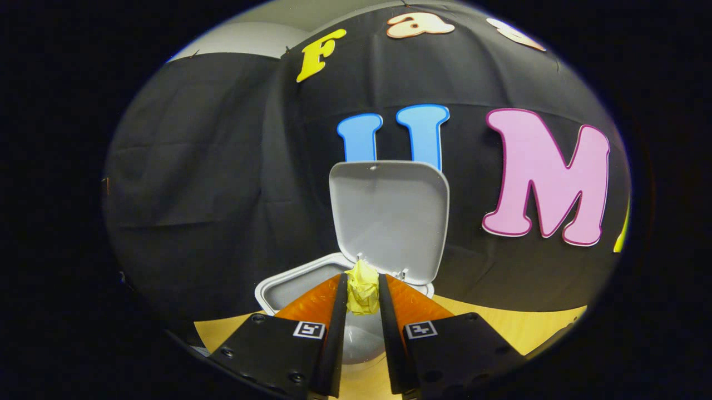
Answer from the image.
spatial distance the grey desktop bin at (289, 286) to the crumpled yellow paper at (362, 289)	6 inches
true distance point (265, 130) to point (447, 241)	26 inches
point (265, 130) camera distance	19 inches
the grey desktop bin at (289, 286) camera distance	9 inches
